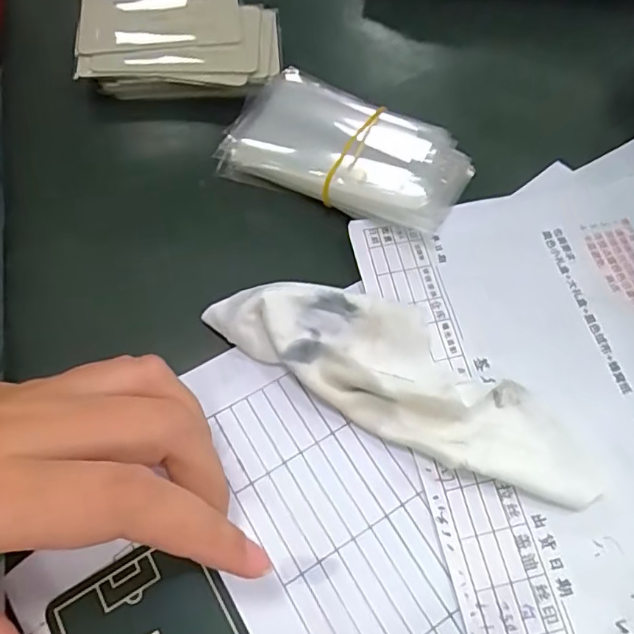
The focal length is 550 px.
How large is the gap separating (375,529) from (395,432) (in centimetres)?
3.5

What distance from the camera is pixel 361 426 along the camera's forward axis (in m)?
0.21

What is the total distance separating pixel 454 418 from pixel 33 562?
0.16 m

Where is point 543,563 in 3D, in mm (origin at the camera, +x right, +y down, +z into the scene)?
(78, 84, 188)

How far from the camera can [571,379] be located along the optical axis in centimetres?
21.6

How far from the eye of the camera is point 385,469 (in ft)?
0.66

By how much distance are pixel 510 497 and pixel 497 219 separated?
124mm

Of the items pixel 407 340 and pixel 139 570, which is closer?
pixel 139 570

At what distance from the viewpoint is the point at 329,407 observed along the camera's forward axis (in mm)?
211

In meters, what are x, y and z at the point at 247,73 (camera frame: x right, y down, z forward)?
(-0.036, -0.124, 0.281)

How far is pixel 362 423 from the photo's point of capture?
20.6 cm

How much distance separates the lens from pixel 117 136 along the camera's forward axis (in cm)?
28.3

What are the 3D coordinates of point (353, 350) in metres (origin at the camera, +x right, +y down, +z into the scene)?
(0.014, 0.013, 0.217)

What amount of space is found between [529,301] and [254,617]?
6.44 inches

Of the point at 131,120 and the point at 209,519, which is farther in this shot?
the point at 131,120

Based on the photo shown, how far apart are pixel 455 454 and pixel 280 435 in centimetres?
6.5

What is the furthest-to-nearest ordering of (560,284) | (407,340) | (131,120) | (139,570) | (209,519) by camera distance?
(131,120) > (560,284) > (407,340) > (139,570) > (209,519)

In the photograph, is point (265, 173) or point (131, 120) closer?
point (265, 173)

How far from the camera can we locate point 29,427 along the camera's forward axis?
0.505 feet

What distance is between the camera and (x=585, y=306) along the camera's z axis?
23.4 centimetres

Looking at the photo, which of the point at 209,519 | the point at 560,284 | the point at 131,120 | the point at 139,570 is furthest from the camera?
the point at 131,120

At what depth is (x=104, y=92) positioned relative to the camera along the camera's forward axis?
0.29 meters

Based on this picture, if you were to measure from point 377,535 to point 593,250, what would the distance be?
160mm
